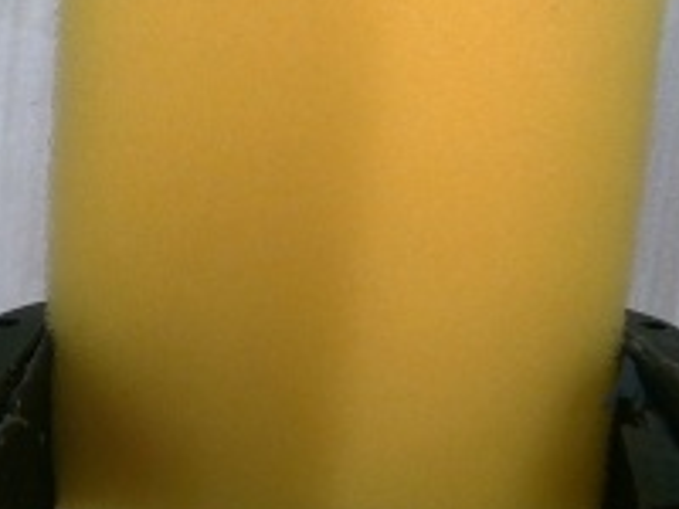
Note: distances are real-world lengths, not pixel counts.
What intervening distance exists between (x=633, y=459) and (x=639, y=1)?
50 mm

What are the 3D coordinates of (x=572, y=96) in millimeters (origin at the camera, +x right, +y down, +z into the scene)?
(25, -17, 85)

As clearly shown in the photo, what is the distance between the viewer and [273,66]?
83mm

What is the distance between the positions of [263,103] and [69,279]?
31 mm

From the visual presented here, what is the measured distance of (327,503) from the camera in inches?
3.44

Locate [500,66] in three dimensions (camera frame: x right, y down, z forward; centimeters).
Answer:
(1.7, -2.0, 8.4)

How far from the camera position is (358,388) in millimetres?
86

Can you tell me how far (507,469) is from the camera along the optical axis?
8.8 centimetres

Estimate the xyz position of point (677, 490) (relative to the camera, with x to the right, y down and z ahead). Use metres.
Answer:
(0.033, 0.024, 0.075)

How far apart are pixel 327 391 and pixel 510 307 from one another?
23 mm

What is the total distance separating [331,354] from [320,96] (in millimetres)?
29

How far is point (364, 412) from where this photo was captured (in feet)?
0.284

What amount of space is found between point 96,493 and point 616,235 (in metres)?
0.070

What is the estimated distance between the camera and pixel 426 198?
0.278 ft

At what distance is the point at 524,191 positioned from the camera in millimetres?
86

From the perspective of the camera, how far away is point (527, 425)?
0.288ft

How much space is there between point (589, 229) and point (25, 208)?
0.128m

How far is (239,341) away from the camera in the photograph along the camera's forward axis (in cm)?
8.6
